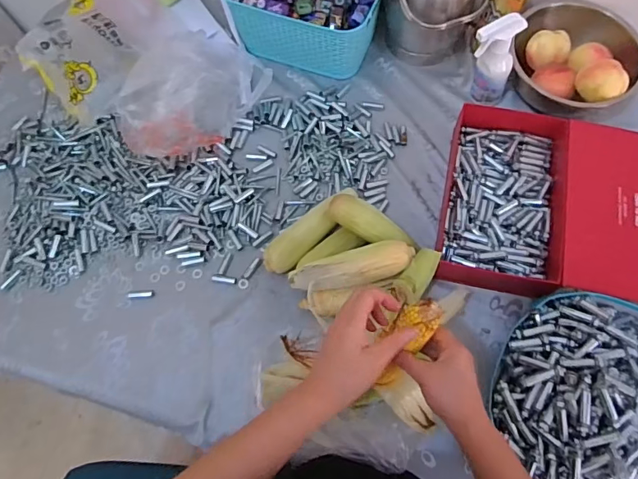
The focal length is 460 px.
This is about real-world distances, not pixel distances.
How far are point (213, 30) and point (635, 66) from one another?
817 millimetres

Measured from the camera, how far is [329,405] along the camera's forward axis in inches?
17.35

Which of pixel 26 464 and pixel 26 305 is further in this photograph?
pixel 26 464

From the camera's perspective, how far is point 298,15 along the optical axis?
79.1 cm

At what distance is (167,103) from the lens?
773mm

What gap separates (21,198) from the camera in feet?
2.732

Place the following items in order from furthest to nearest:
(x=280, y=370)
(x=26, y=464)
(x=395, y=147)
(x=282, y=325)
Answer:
(x=26, y=464), (x=395, y=147), (x=282, y=325), (x=280, y=370)

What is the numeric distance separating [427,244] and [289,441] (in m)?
0.456

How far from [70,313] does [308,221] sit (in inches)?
16.07

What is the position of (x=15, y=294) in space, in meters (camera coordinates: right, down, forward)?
(-0.497, 0.089, 0.775)

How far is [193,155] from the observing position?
2.784 feet

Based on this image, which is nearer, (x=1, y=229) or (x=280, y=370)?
(x=280, y=370)

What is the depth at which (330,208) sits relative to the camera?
71.8 centimetres

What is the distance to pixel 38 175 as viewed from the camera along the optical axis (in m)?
0.844

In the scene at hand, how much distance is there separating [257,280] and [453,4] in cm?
59.5

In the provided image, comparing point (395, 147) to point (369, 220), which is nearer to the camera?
point (369, 220)

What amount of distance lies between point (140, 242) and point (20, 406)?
1.005 metres

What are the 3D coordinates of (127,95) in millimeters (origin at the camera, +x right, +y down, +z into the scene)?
(-330, -249, 806)

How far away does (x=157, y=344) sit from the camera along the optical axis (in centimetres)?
73.3

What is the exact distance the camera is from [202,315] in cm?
74.9

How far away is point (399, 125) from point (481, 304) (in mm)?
360

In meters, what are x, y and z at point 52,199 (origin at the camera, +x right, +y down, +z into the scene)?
(-0.463, -0.069, 0.819)

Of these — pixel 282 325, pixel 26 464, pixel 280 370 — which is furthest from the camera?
pixel 26 464
